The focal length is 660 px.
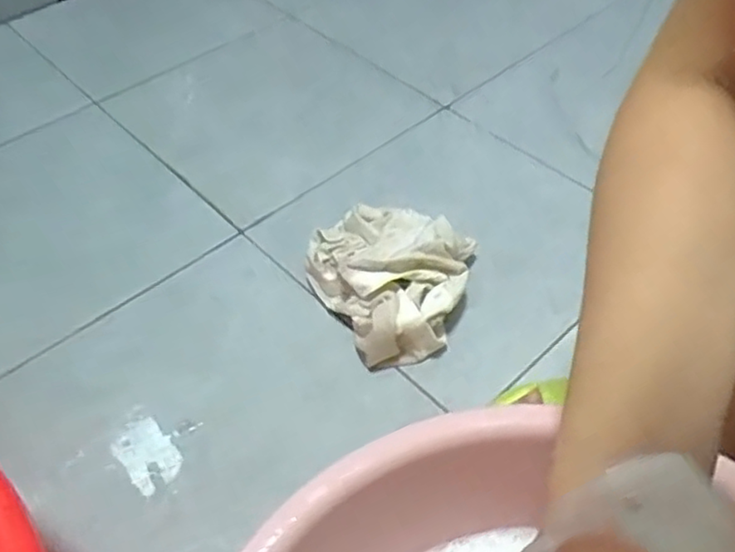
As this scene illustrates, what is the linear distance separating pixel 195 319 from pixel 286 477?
16.3 cm

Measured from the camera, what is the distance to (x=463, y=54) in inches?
53.03

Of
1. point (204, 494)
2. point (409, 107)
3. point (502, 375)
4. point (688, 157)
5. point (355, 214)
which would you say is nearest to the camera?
point (688, 157)

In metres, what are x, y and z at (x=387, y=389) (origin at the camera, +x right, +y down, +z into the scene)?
(0.017, 0.093, 0.543)

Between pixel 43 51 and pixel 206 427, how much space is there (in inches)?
21.90

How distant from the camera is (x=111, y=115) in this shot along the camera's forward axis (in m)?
0.764

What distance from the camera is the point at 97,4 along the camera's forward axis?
2.953ft

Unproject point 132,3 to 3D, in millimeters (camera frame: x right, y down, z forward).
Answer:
(-321, -372, 914)

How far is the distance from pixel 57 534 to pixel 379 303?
282 millimetres

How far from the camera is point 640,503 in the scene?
0.221 m

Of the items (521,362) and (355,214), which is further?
(355,214)

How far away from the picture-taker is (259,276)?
62.0 cm

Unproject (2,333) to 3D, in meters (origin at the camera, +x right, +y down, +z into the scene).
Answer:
(-0.317, 0.050, 0.587)

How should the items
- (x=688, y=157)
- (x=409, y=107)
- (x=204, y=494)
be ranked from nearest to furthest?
(x=688, y=157) → (x=204, y=494) → (x=409, y=107)

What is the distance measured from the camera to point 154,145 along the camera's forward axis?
728 millimetres

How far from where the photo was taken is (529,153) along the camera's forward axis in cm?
72.6

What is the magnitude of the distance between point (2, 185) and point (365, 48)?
0.716m

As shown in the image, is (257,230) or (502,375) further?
(257,230)

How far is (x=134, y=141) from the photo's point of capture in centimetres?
73.2

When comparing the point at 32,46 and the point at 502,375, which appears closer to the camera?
the point at 502,375

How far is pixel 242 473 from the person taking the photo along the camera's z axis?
0.505 metres

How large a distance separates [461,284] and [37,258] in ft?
1.316

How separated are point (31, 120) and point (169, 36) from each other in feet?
0.713
